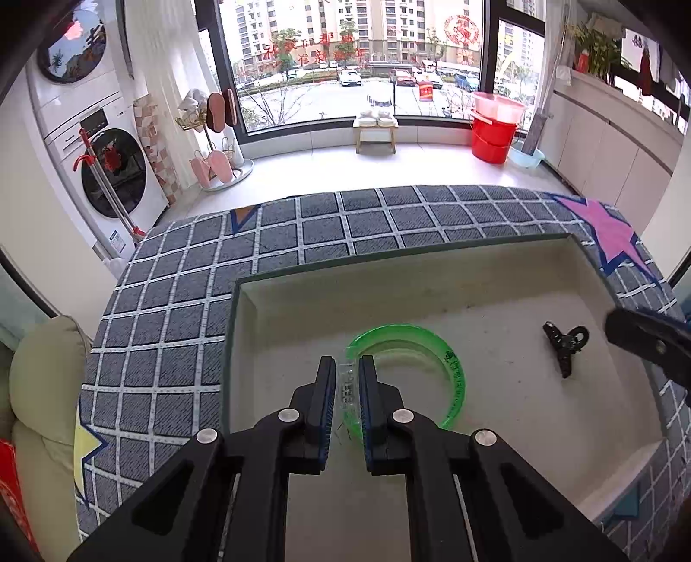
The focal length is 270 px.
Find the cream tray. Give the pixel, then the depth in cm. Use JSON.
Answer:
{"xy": [497, 277], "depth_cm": 18.7}

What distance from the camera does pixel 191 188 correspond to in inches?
58.87

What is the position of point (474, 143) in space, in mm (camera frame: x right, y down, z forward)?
(857, -1032, 1452)

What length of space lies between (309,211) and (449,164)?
4.980ft

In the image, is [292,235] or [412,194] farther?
[412,194]

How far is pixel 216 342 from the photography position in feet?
0.597

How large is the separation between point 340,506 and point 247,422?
0.237ft

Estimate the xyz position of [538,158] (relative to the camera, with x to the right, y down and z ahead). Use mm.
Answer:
(1363, -979, 1359)

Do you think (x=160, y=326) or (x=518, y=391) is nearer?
(x=518, y=391)

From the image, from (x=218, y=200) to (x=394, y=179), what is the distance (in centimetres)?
100.4

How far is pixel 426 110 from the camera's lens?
148.1 cm

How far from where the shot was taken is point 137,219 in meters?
1.076

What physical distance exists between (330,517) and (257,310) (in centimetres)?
14.1

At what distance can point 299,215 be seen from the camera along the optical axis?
0.259 m

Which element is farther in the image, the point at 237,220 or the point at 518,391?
the point at 237,220

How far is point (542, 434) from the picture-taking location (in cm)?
11.9

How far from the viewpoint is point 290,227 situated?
0.250m

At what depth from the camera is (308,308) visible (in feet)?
0.594
